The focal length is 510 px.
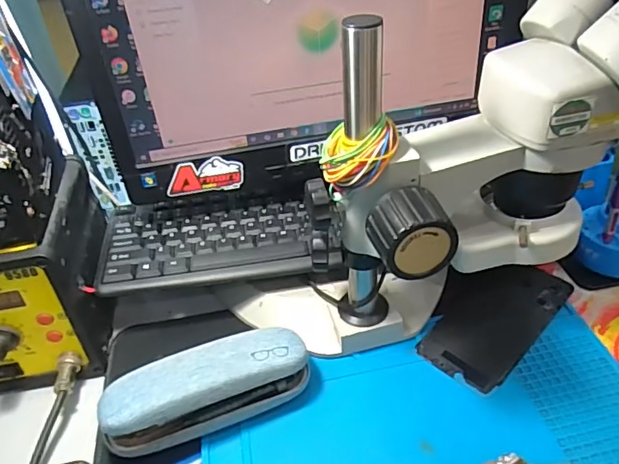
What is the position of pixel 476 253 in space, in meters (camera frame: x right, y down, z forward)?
(0.127, 0.017, 0.385)

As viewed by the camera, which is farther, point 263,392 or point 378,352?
point 378,352

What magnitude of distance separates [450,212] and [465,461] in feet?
0.616

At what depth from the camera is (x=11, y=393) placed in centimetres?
43.3

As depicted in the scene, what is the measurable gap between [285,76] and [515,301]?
0.292 metres

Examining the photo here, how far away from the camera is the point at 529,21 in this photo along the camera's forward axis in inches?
14.12

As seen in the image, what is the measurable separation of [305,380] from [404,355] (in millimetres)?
88

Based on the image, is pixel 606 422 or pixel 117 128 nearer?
pixel 606 422

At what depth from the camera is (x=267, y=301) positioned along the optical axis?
46.8 centimetres

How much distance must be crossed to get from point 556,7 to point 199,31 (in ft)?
0.861

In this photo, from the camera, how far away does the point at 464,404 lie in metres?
0.395

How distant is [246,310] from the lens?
0.473 meters

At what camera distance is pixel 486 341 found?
1.437 feet

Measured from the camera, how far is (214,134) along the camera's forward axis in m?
0.456

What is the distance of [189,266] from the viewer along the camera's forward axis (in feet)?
1.497

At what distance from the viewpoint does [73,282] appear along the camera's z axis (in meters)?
0.407

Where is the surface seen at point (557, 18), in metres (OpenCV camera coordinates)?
(0.168, -0.145, 0.342)

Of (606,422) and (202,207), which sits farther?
(202,207)

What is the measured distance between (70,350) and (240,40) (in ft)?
0.958

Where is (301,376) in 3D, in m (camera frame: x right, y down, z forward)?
(-0.007, 0.116, 0.407)

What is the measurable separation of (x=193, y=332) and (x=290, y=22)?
29.0 cm

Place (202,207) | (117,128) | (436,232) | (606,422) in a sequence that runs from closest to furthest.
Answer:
1. (436,232)
2. (606,422)
3. (117,128)
4. (202,207)

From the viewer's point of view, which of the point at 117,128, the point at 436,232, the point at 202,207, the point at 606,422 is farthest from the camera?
the point at 202,207
